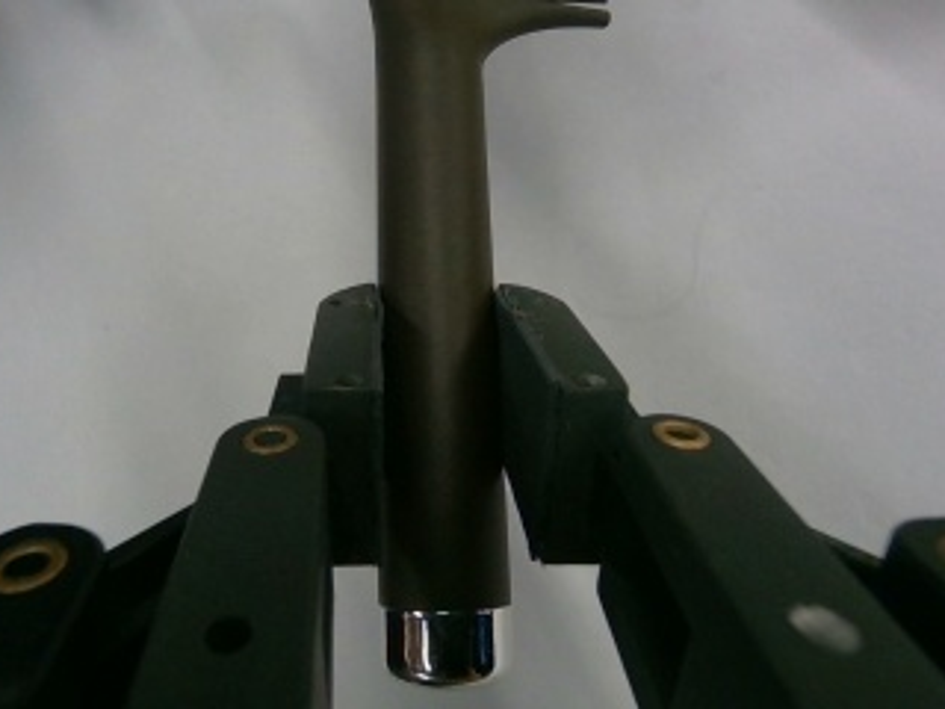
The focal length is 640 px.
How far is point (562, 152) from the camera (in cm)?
17.3
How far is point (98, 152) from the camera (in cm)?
21.4
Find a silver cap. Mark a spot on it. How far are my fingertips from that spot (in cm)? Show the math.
Where the fingertips would meet: at (442, 391), depth ≈ 11.2 cm
Silver cap: at (441, 642), depth ≈ 8.3 cm
Ahead = object depth − fingertip depth = 8.3 − 11.2 = -2.9 cm
Right of the fingertips ≈ -0.2 cm
Down from the fingertips ≈ 3.1 cm
Straight-line distance = √(ahead² + right² + down²) = √((-2.9)² + (-0.2)² + 3.1²) = 4.2 cm
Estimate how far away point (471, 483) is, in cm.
8.5
